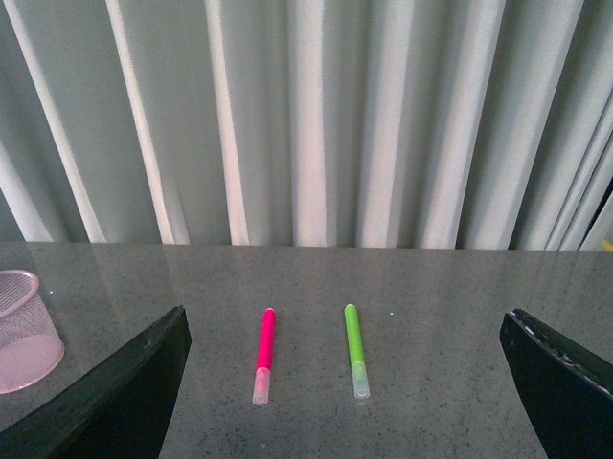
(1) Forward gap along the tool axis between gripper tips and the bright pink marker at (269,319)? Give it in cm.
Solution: around 29.0 cm
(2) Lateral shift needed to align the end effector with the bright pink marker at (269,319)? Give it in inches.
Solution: left 2.2 in
